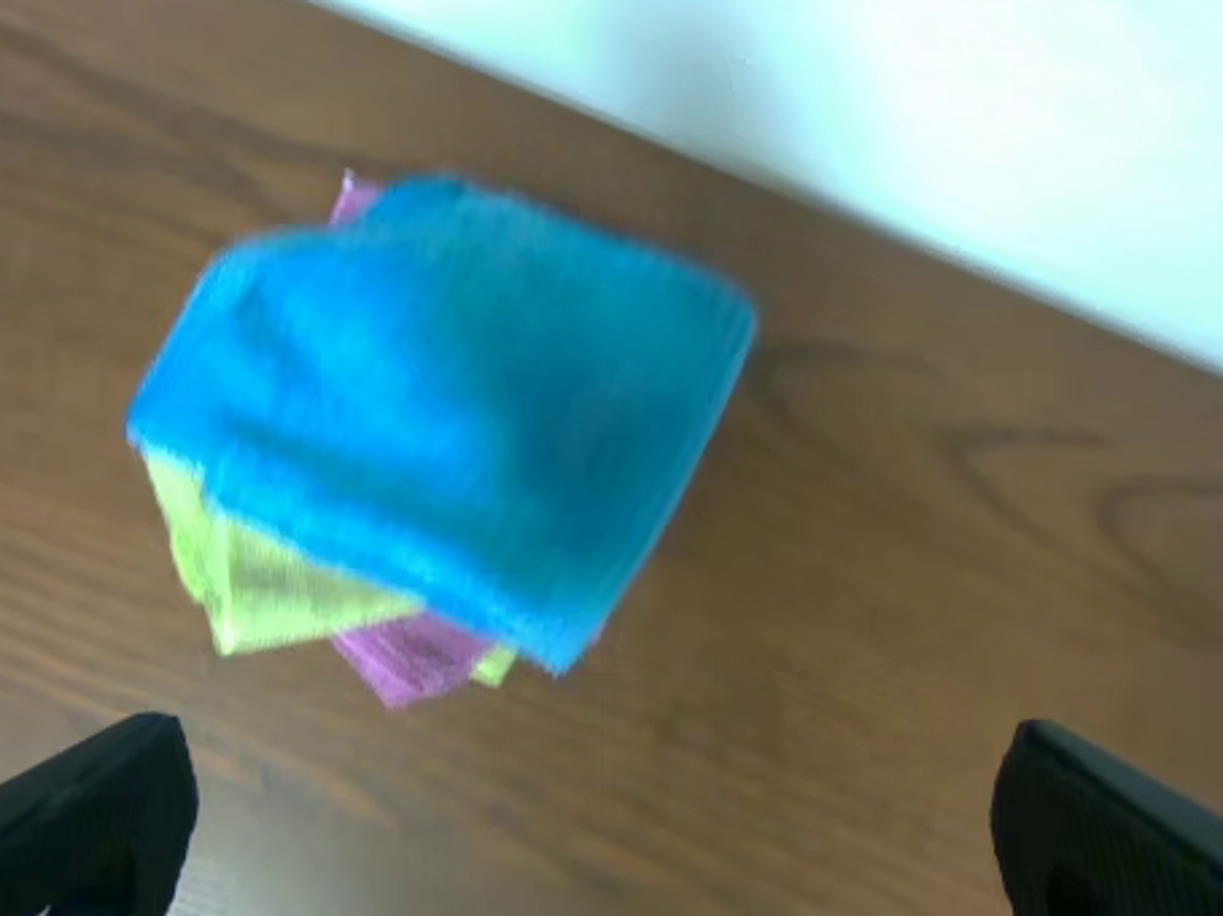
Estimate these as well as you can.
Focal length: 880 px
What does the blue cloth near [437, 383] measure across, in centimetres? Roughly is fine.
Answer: 17
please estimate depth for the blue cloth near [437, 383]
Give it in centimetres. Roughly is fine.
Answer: 28
